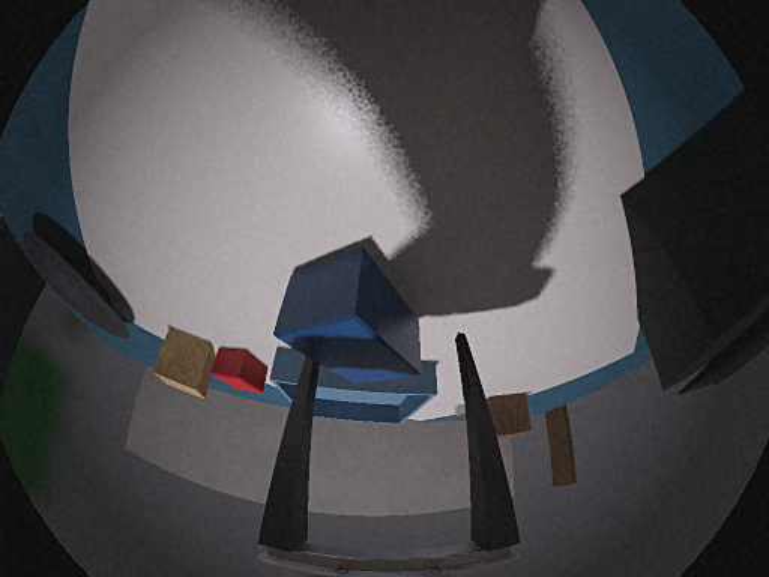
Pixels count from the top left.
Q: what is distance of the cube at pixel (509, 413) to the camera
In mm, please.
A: About 268 millimeters.
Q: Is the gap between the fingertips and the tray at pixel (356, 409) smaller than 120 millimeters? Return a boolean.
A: False
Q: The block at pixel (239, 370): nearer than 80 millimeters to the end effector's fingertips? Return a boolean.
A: False
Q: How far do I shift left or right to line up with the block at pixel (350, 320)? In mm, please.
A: 13 millimeters to the left.
